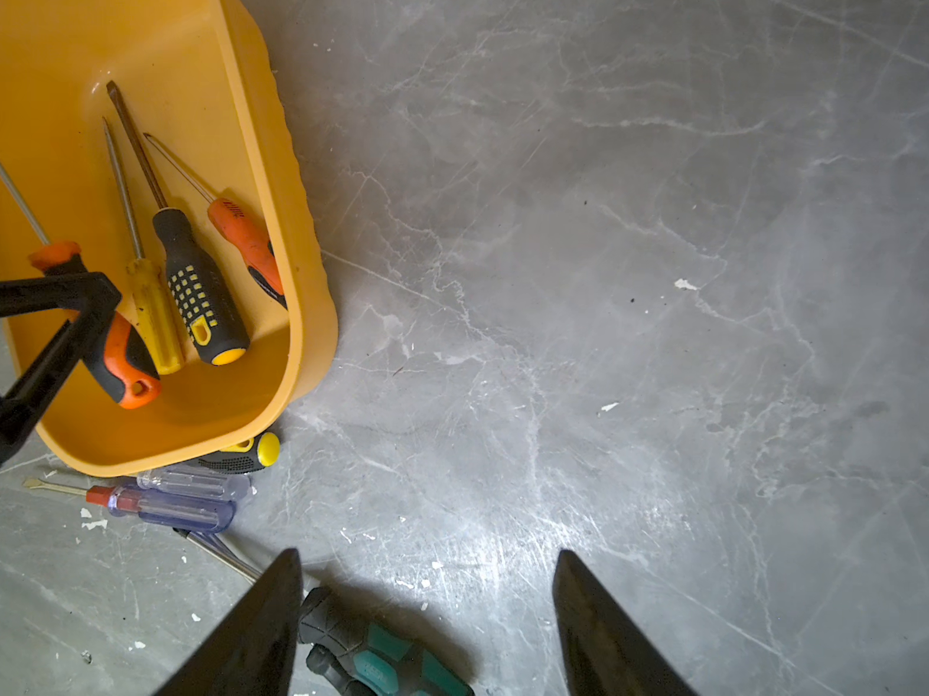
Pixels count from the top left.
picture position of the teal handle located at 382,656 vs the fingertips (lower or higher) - lower
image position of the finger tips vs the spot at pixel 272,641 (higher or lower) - higher
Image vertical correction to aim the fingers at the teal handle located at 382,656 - down
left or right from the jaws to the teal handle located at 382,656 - left
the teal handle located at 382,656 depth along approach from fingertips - 6.0 cm
